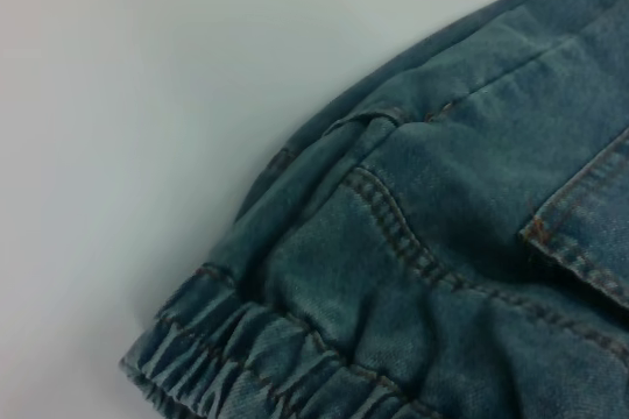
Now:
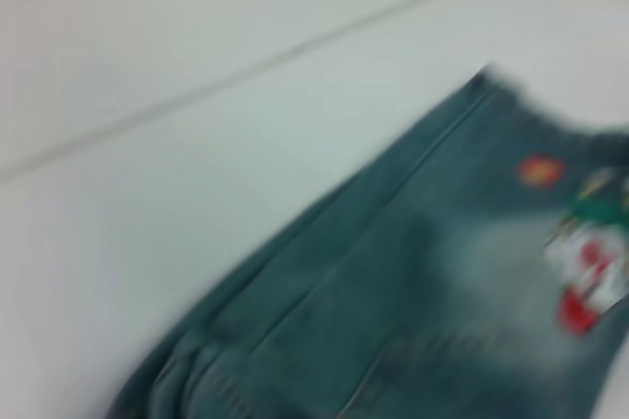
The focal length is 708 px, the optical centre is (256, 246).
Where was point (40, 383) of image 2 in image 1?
[220, 106]
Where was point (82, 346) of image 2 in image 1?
[269, 76]
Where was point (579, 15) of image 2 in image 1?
out of view
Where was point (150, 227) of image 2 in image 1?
out of view
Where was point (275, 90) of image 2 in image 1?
out of view
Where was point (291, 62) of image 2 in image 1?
out of view
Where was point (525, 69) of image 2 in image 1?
out of view
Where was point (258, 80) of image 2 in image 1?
out of view
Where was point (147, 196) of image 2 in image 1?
out of view
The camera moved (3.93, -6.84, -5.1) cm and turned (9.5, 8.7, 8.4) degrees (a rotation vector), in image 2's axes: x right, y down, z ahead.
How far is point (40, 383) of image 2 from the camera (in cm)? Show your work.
Same point in image 1: (220, 106)
Lens distortion: small
Corrected for the turn = (220, 106) rotated by (-9.5, -8.7, -8.4) degrees = (101, 238)
Disparity in y = 238 - 383 = -145 px
Pixels from centre = 238 - 246 = -8 px
Depth = (focal length * move down - pixels from centre * move ahead) / disparity = (708 * (-6.84) - (-8) * (-5.1)) / (-145) = (-4842.72 - 40.8) / (-145) = -4883.52 / (-145) = 33.7 cm
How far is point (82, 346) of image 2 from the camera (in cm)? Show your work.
Same point in image 1: (269, 76)
Lens distortion: small
Corrected for the turn = (269, 76) rotated by (-9.5, -8.7, -8.4) degrees = (146, 203)
Disparity in y = 203 - 346 = -143 px
Pixels from centre = 203 - 246 = -43 px
Depth = (focal length * move down - pixels from centre * move ahead) / disparity = (708 * (-6.84) - (-43) * (-5.1)) / (-143) = (-4842.72 - 219.3) / (-143) = -5062.02 / (-143) = 35.4 cm
